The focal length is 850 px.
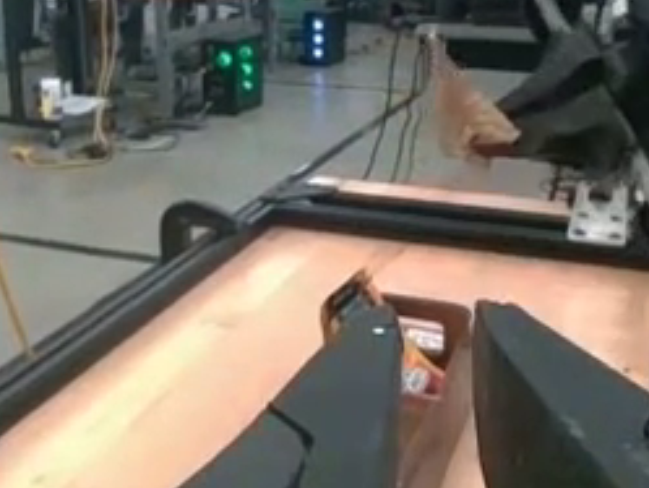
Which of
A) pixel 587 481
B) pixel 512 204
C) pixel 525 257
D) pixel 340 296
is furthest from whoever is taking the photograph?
pixel 512 204

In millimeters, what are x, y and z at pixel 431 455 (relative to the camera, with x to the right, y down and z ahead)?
(55, 107, 440)

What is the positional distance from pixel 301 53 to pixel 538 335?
18.720 feet

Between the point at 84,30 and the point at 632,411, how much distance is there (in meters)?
4.501

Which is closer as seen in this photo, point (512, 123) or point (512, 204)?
point (512, 123)

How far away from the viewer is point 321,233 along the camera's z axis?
0.797m

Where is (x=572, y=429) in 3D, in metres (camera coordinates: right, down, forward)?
(0.021, 0.015, 0.071)

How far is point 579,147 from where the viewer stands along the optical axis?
1.472ft

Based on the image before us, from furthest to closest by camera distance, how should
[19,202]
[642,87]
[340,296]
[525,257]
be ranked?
[19,202] → [525,257] → [340,296] → [642,87]

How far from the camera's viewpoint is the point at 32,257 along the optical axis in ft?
9.529

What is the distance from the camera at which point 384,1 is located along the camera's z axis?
5.470 meters

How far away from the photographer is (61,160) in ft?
13.162

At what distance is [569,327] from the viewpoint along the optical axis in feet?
2.015

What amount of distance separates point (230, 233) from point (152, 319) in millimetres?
145

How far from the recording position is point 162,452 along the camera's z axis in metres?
0.472

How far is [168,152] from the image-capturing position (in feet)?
13.699

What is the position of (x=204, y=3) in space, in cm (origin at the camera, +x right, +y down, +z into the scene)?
(-71.0, -143.0, 495.6)

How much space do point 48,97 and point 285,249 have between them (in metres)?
3.773

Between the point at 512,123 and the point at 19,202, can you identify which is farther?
the point at 19,202

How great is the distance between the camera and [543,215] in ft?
2.603

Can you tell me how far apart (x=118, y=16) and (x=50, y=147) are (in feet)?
2.424

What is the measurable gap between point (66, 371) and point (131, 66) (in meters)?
4.327

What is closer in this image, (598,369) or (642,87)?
(598,369)
